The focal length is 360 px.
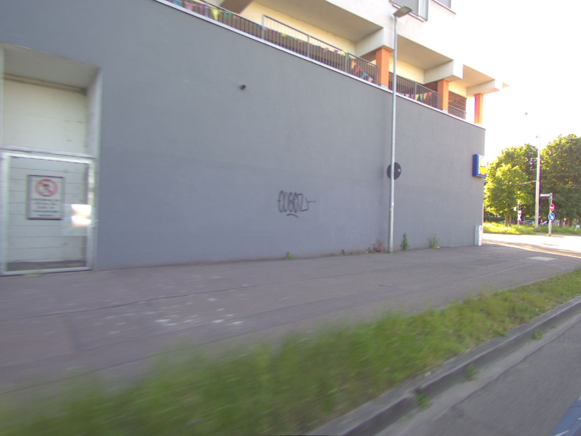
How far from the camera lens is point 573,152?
45196 mm

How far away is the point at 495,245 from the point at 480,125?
18.2 ft

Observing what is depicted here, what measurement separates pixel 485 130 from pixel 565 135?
42877 millimetres

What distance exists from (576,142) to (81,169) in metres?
59.1

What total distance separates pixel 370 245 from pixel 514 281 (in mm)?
5219

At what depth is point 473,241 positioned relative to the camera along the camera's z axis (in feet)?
55.3

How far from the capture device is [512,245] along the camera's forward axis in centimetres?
1604

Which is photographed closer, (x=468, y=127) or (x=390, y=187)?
(x=390, y=187)

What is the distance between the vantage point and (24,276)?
6.46m

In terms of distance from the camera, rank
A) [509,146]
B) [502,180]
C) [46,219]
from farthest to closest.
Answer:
[509,146] → [502,180] → [46,219]

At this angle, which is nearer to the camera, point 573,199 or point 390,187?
point 390,187

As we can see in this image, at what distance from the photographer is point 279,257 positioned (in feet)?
32.6

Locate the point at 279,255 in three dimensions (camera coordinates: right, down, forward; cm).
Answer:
(-29, 99, 994)

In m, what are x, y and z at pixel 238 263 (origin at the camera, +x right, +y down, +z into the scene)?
(-1.20, 1.04, 8.53)

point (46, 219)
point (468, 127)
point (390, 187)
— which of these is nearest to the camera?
point (46, 219)

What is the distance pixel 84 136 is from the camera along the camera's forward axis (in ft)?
28.8

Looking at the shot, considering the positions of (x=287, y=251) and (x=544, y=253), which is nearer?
(x=287, y=251)

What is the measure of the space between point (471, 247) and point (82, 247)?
1364cm

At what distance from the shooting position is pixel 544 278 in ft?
25.8

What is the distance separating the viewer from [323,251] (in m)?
11.0

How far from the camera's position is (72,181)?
8565 millimetres

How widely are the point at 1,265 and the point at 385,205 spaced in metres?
10.6

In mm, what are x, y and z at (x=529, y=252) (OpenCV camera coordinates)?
(9036, 1269, 13273)
